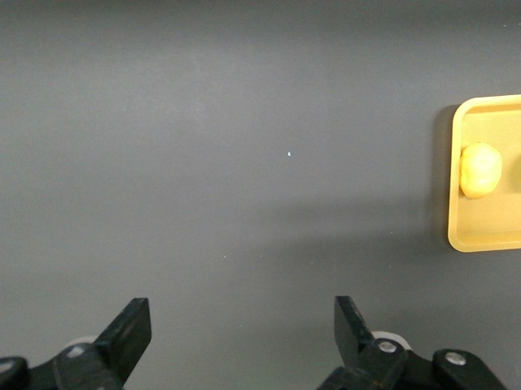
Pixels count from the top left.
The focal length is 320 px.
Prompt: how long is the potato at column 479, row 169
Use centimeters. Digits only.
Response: 9.0

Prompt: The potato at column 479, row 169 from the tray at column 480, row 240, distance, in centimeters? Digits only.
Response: 14.7

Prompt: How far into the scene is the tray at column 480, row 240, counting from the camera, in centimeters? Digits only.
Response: 56.9

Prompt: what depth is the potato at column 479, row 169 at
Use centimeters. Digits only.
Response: 50.5

